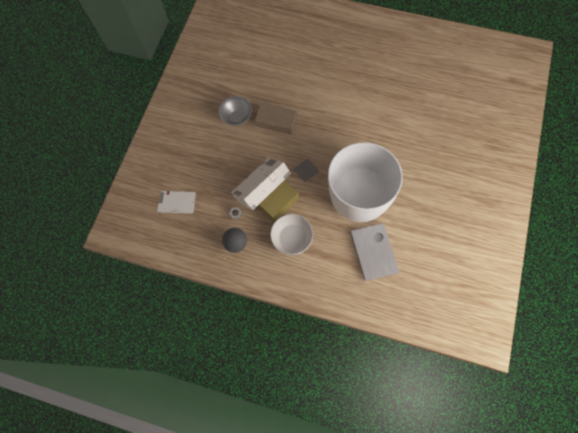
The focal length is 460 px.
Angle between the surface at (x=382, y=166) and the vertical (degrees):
7
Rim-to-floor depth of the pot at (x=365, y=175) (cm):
10.4
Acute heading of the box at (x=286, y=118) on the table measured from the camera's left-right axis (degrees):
16
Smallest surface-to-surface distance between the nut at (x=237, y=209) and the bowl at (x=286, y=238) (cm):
8.6
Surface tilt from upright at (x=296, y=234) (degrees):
90
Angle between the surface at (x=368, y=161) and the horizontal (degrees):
83
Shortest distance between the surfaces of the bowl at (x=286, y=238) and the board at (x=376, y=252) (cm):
8.8
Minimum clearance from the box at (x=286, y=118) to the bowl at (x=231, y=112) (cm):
1.4
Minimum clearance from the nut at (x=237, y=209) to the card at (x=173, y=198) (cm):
8.8
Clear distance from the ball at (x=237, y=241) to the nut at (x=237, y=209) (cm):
3.2
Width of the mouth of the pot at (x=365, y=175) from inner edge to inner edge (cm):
15.3
